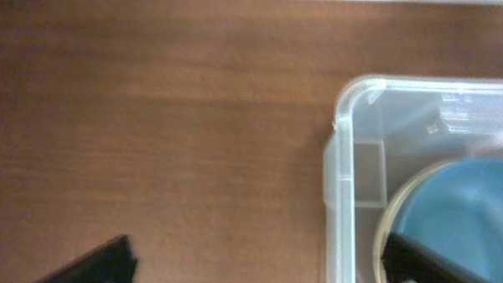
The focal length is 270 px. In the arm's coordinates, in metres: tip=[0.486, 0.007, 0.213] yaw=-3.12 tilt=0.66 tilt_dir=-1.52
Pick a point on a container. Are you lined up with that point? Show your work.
Container: pixel (414, 122)
Spot straight below the gripper: (264, 221)
Gap right in the picture ≈ 0.145 m
Gap up in the picture ≈ 0.096 m
Picture right, in the arm's axes = (cos(yaw), sin(yaw)) = (cos(-3.12), sin(-3.12)) = (-1.000, -0.022)
Picture up, in the arm's axes = (-sin(yaw), cos(yaw)) = (0.022, -1.000)
Move = gap right × picture right + gap up × picture up = 0.145 × (-1.000, -0.022) + 0.096 × (0.022, -1.000) = (-0.143, -0.099) m
Goal = tip + move = (0.486, 0.007) + (-0.143, -0.099) = (0.343, -0.092) m
Length of the move = √((-0.143)² + (-0.099)²) = 0.174 m
Lined up (within 0.02 m)? 0.174 ≥ 0.02, so no
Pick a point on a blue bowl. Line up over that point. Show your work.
Blue bowl: pixel (463, 215)
Spot straight below the gripper: (264, 221)
Gap right in the picture ≈ 0.209 m
Gap up in the picture ≈ 0.008 m
Picture right, in the arm's axes = (cos(yaw), sin(yaw)) = (cos(-3.12), sin(-3.12)) = (-1.000, -0.022)
Picture up, in the arm's axes = (-sin(yaw), cos(yaw)) = (0.022, -1.000)
Move = gap right × picture right + gap up × picture up = 0.209 × (-1.000, -0.022) + 0.008 × (0.022, -1.000) = (-0.209, -0.013) m
Goal = tip + move = (0.486, 0.007) + (-0.209, -0.013) = (0.277, -0.006) m
Length of the move = √((-0.209)² + (-0.013)²) = 0.209 m
Lined up before the move (within 0.02 m)? 0.209 ≥ 0.02, so no
